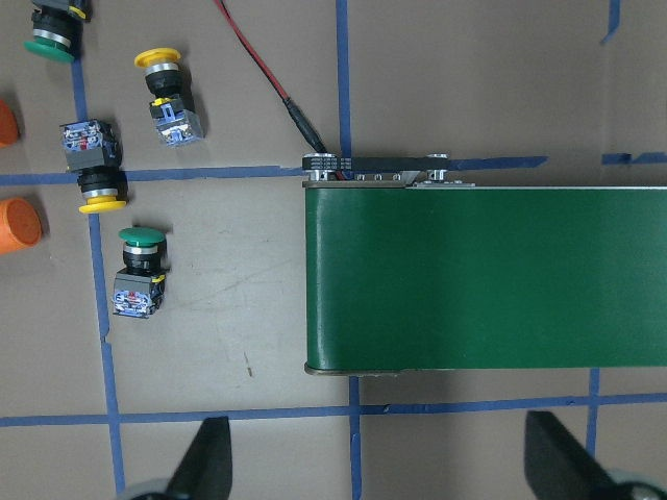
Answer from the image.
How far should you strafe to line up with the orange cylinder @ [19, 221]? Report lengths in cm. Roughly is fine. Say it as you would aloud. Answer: twenty-nine centimetres to the left
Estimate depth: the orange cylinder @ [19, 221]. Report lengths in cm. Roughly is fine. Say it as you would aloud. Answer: forty-two centimetres
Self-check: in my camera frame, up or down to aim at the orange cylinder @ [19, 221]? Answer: up
